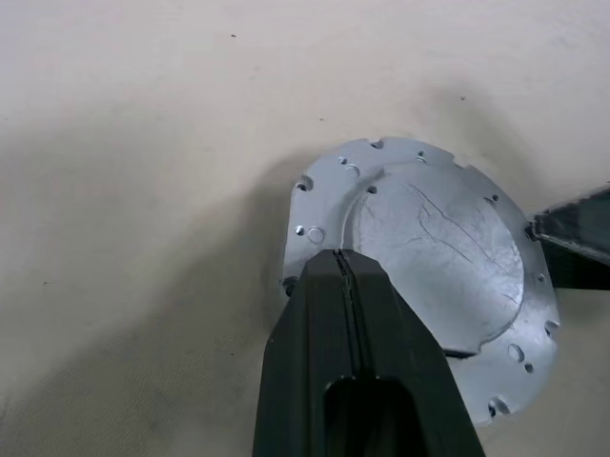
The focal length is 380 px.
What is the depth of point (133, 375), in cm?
10.8
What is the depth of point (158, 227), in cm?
12.8
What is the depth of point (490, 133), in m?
0.202
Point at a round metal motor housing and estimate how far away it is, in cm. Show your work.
Pixel: (393, 200)
Opposite edges: (298, 182), (556, 348)
Size in pixels = sqrt((556 - 298)^2 + (348 - 182)^2) = 307 px
True size: about 9.4 cm
Depth = focal length * true size / size in pixels = 380 * 9.4 / 307 = 11.6 cm
